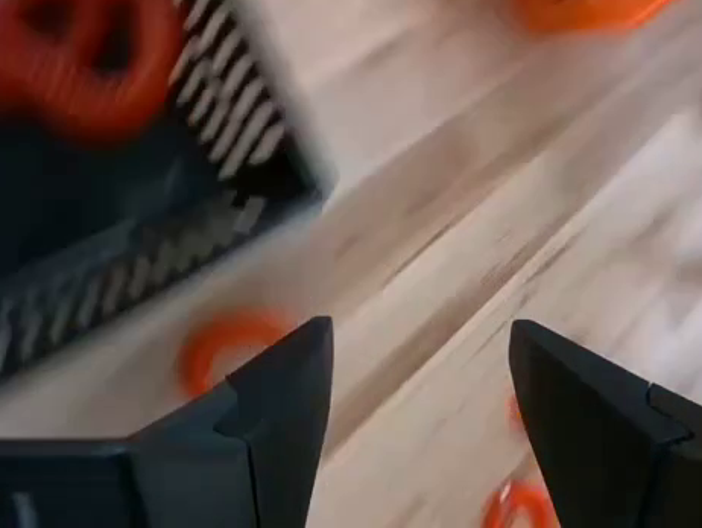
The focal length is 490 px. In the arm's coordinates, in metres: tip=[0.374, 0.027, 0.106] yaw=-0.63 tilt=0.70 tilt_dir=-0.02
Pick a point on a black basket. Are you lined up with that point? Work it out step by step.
Black basket: at (41, 178)
Spot straight below the gripper: (266, 315)
Gap right in the picture ≈ -0.074 m
Gap up in the picture ≈ 0.045 m
Picture right, in the arm's axes = (cos(yaw), sin(yaw)) = (cos(-0.63), sin(-0.63)) = (0.808, -0.589)
Picture up, in the arm's axes = (-sin(yaw), cos(yaw)) = (0.589, 0.808)
Move = gap right × picture right + gap up × picture up = -0.074 × (0.808, -0.589) + 0.045 × (0.589, 0.808) = (-0.033, 0.080) m
Goal = tip + move = (0.374, 0.027) + (-0.033, 0.080) = (0.341, 0.107) m
Length of the move = √((-0.033)² + 0.080²) = 0.087 m
Lined up (within 0.02 m)? 0.087 ≥ 0.02, so no
